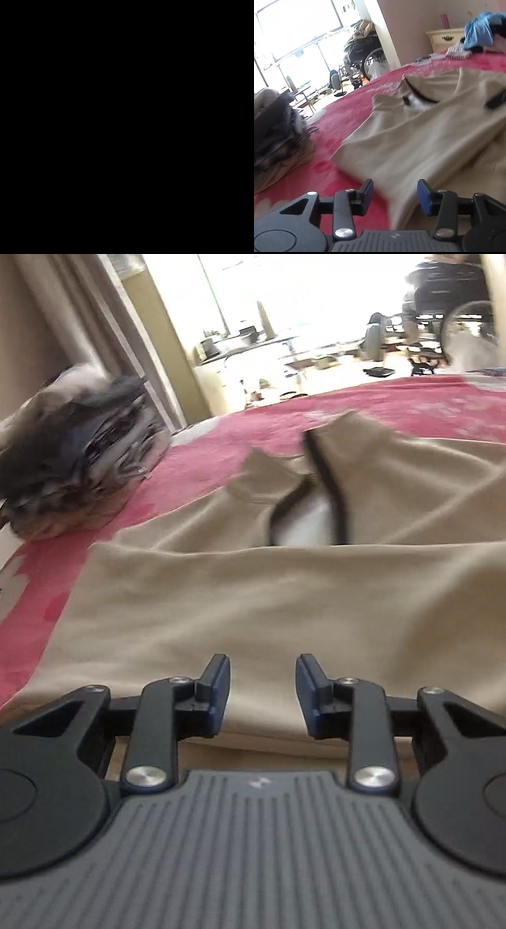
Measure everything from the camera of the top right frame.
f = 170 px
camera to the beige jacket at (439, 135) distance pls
approx. 28.2 centimeters
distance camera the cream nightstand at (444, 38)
approx. 144.4 centimeters
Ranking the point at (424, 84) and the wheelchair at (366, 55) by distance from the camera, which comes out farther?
the wheelchair at (366, 55)
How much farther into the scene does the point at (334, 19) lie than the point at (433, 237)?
approx. 282.0 centimeters
